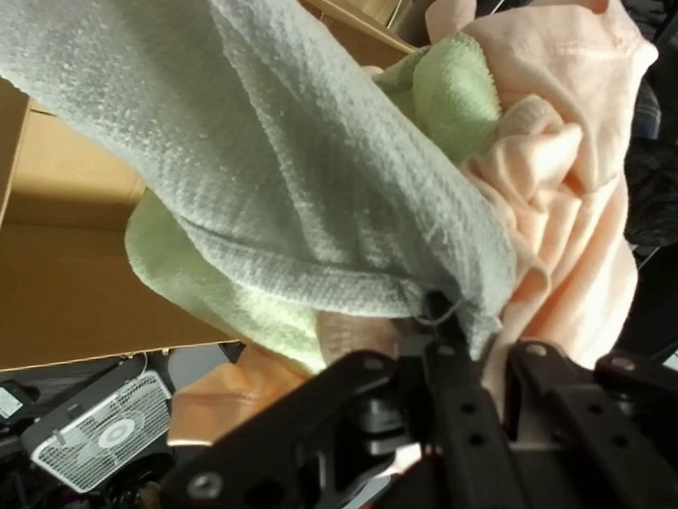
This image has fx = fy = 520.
**Question:** Quick one: depth of the spot at pixel (x=496, y=256)?
**Answer:** about 135 mm

**Question:** Is the spot at pixel (x=152, y=389) at a shallower depth than the spot at pixel (x=602, y=119)?
**Answer:** no

**Question:** Is the spot at pixel (x=323, y=445) nearer to the point the photo was taken from than the spot at pixel (x=526, y=292)?
**Answer:** yes

**Question:** The spot at pixel (x=410, y=32) and the spot at pixel (x=142, y=406): which one is nearer to the camera?
**Answer:** the spot at pixel (x=410, y=32)

**Question:** Give an estimate of the distance between the spot at pixel (x=323, y=445) and the spot at pixel (x=602, y=119).
**Answer:** about 129 mm

**Question:** If you measured straight from the spot at pixel (x=526, y=292) to the spot at pixel (x=142, y=406) with a ruler, what would you get?
**Answer:** about 2420 mm

